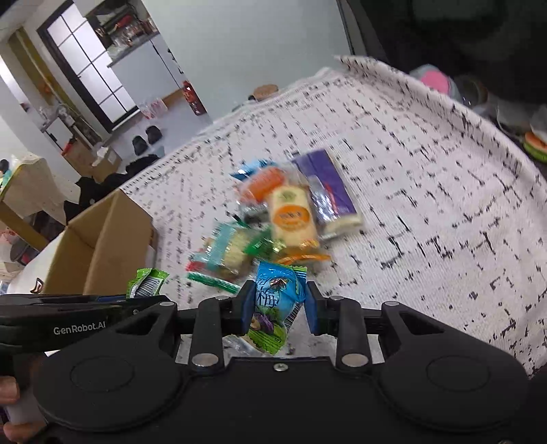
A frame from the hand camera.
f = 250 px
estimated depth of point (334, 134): 33.5 cm.
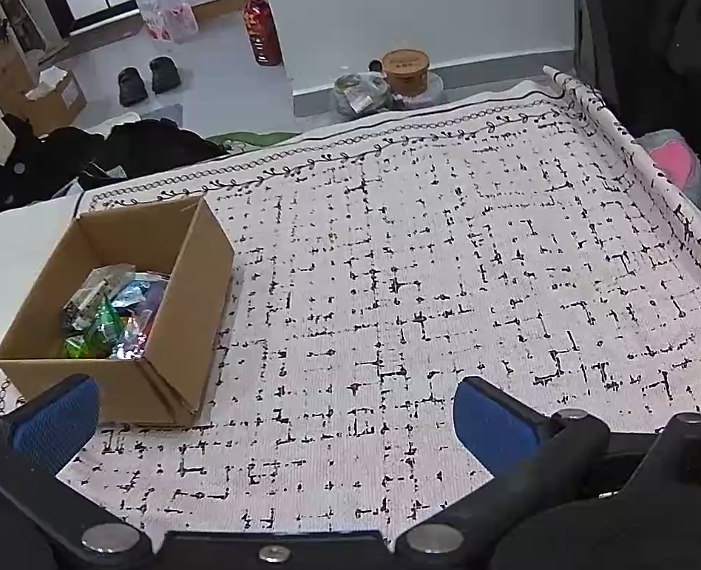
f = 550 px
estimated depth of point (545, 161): 58.2 cm.
